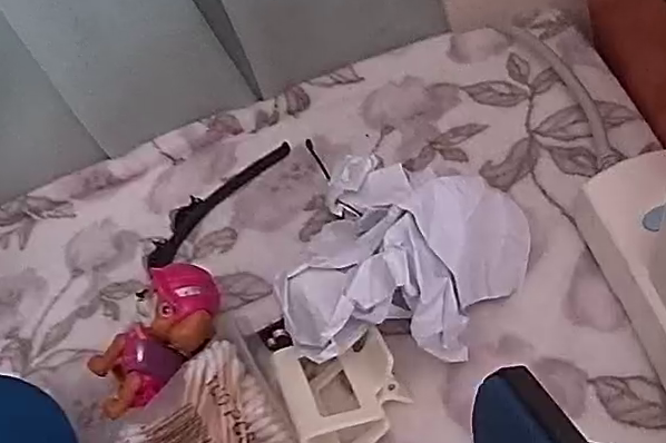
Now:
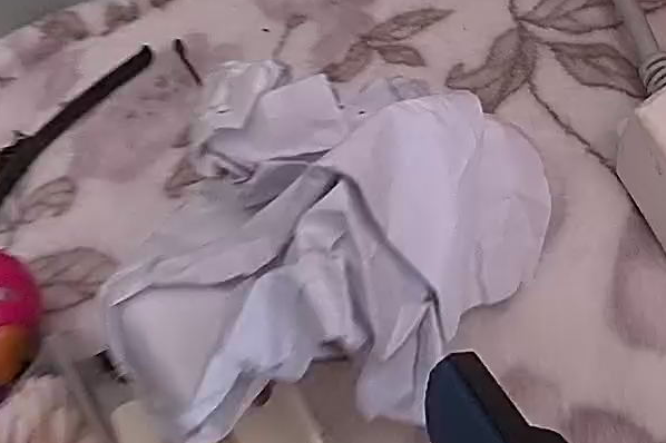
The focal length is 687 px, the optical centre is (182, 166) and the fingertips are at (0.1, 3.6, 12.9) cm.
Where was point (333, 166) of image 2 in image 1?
[402, 207]
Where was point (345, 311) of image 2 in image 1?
[407, 277]
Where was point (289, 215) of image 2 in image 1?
[380, 233]
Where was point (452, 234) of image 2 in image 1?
[463, 248]
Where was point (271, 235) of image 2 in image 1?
[370, 244]
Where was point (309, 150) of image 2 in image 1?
[391, 202]
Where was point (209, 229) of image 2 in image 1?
[337, 244]
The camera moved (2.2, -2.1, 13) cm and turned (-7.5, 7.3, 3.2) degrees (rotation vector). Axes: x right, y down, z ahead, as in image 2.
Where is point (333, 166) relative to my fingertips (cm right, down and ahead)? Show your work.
Same point in image 1: (402, 207)
Lens distortion: small
Corrected for the turn = (402, 207) rotated by (7.5, -7.3, -3.2) degrees = (308, 107)
Shift in y = 107 - 166 = -59 px
Pixels from centre = 107 - 166 = -59 px
Depth = (focal length · move down - pixels from centre · move ahead) / shift = (687 · (-2.1) - (-59) · 13) / (-59) = (-1442.7 - (-767)) / (-59) = -675.7 / (-59) = 11.5 cm
Right of the camera = (x - centre x) · depth / focal length = (333 - 182) · 11.5 / 687 = 2.5 cm
Down from the camera = (y - centre y) · depth / focal length = (166 - 166) · 11.5 / 687 = 0.0 cm
Offset = (right, down, depth) - fingertips = (2.5, 0.0, 11.5) - (0.1, 3.6, 12.9) = (2.4, -3.6, -1.4) cm
Between the fingers? no
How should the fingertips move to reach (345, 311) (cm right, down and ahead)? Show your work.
Same point in image 1: (407, 277)
Lens distortion: small
Corrected for the turn = (407, 277) rotated by (7.5, -7.3, -3.2) degrees = (315, 174)
Shift in y = 174 - 311 = -137 px
Pixels from centre = 174 - 166 = 8 px
Depth = (focal length · move down - pixels from centre · move ahead) / shift = (687 · (-2.1) - 8 · 13) / (-137) = (-1442.7 - 104) / (-137) = -1546.7 / (-137) = 11.3 cm
Right of the camera = (x - centre x) · depth / focal length = (345 - 182) · 11.3 / 687 = 2.7 cm
Down from the camera = (y - centre y) · depth / focal length = (311 - 166) · 11.3 / 687 = 2.4 cm
Offset = (right, down, depth) - fingertips = (2.7, 2.4, 11.3) - (0.1, 3.6, 12.9) = (2.6, -1.2, -1.6) cm
Between the fingers? maybe
